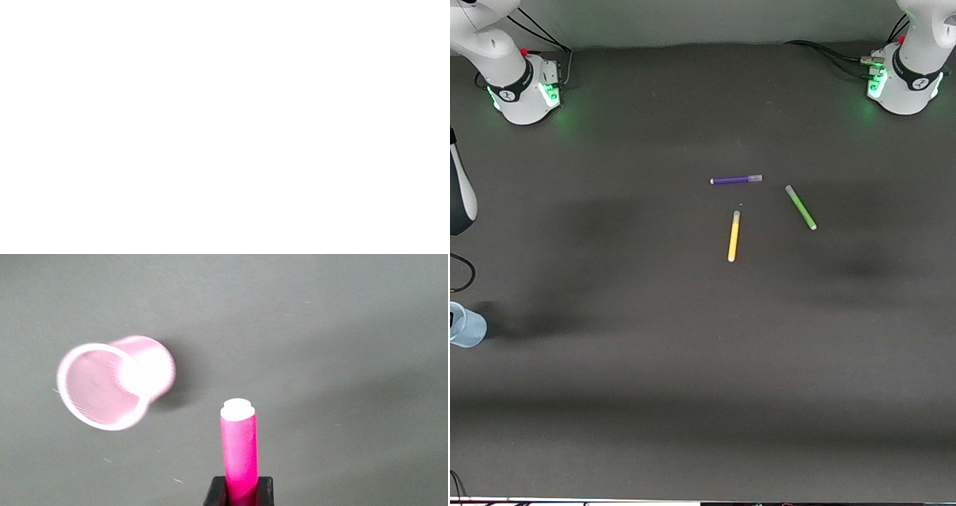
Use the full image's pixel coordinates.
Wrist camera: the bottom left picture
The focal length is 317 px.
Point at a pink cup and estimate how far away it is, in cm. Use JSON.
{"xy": [114, 385], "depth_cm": 40.5}
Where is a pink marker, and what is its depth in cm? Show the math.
Pixel: (239, 455)
Opposite edges: (227, 490), (257, 489)
Span in pixels = sqrt((257 - 227)**2 + (490 - 489)**2) = 30 px
Physical span ~ 1.4 cm
Distance = focal length * physical span / span in pixels = 317 * 1.4 / 30 = 14.8 cm
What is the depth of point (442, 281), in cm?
35.7
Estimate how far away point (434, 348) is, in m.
0.379
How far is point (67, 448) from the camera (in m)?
0.444
